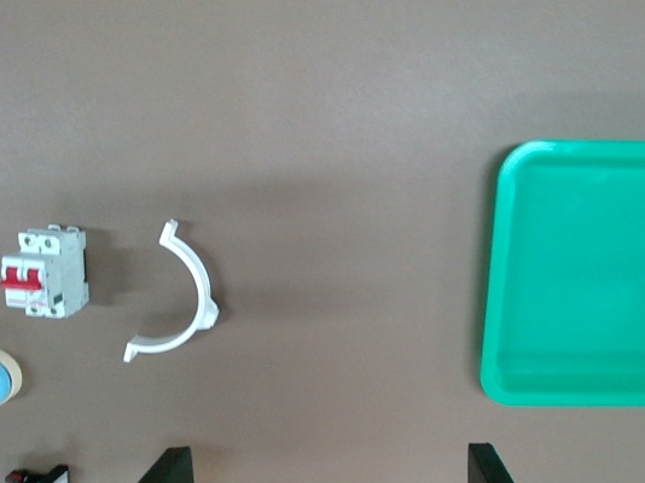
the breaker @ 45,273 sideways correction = Left 26 cm
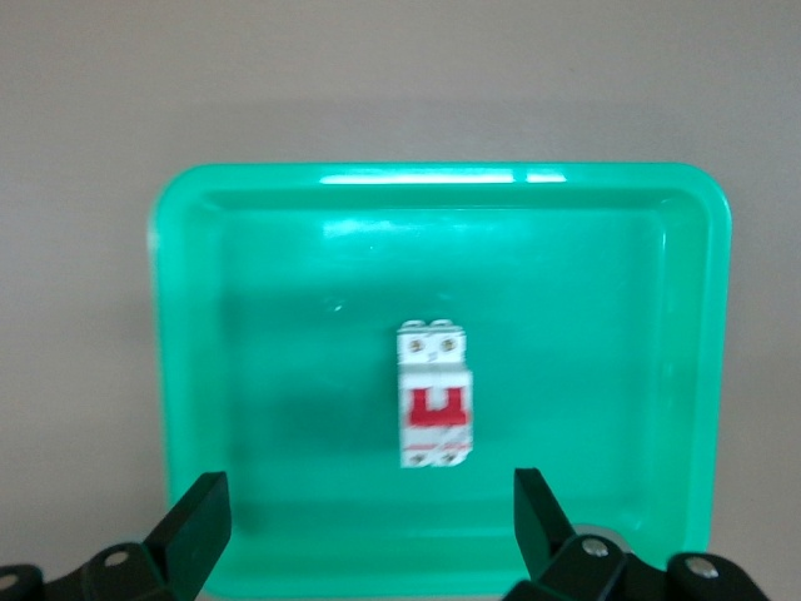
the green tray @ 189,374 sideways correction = Left 12 cm
